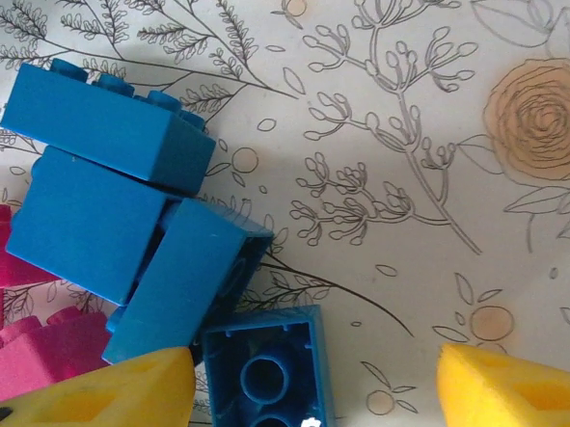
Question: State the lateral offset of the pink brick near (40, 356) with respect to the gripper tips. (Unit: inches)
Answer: 3in to the left

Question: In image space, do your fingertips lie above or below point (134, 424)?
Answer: Above

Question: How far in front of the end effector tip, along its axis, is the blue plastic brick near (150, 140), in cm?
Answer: 3cm

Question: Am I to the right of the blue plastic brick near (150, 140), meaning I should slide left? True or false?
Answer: True

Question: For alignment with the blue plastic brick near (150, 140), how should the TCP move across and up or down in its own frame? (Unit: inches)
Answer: 2in to the left / 2in up

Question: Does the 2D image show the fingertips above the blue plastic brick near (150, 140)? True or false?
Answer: False

